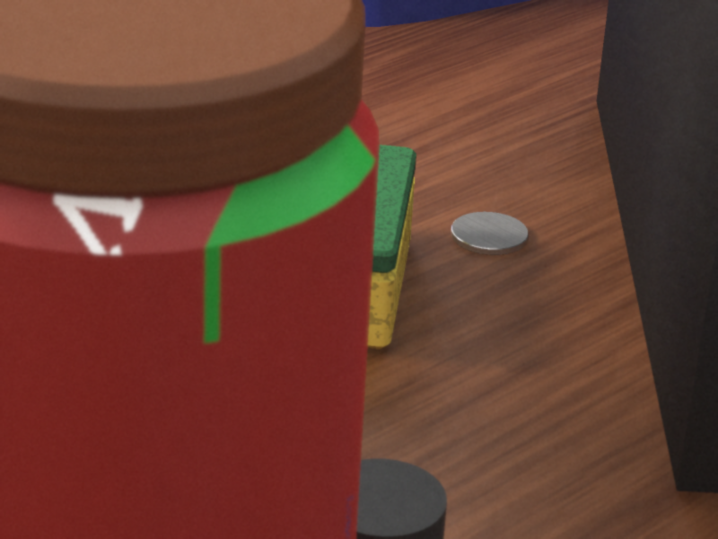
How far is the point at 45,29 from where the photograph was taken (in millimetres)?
238

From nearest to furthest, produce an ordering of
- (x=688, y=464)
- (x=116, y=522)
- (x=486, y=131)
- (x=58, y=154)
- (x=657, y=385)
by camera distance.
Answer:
(x=58, y=154)
(x=116, y=522)
(x=688, y=464)
(x=657, y=385)
(x=486, y=131)

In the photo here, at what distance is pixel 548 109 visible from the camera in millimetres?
580

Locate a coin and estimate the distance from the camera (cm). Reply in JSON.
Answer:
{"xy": [489, 233], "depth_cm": 50.6}

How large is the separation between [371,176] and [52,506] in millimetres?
60

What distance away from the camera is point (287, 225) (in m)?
0.24

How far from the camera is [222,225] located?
0.769 feet

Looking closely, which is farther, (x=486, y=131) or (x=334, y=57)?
(x=486, y=131)

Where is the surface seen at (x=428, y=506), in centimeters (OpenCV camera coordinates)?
(1.3, 4.4, 35.6)

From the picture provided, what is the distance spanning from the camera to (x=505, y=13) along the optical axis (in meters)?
0.65

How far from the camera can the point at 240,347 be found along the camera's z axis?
0.24m

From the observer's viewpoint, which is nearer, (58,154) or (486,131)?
(58,154)

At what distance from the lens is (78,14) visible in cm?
24.3

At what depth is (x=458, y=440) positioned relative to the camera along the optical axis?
0.43m

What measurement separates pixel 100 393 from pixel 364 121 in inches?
2.09

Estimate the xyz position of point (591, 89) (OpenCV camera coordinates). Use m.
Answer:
(0.072, -0.056, 0.594)

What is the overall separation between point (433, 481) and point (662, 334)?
100mm

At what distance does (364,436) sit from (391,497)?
0.07 m
